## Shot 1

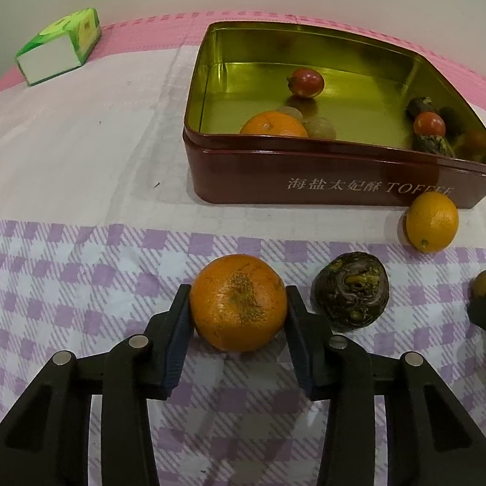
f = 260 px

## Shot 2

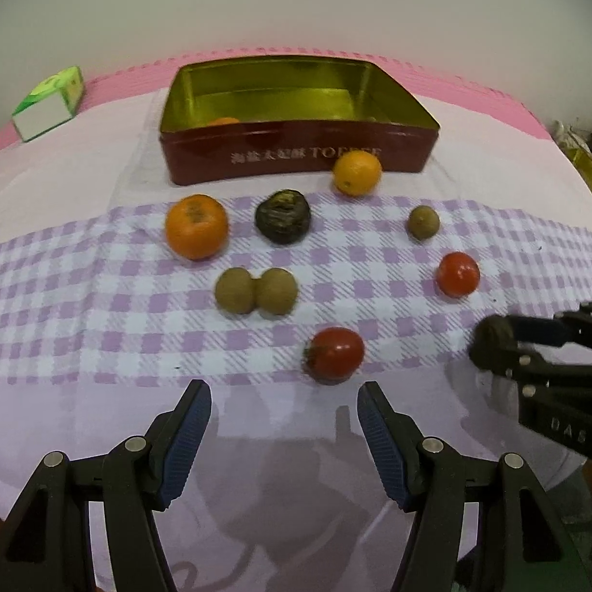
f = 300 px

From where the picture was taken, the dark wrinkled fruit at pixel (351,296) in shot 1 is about 11 centimetres away.
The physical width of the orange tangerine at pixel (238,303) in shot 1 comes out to 4 centimetres.
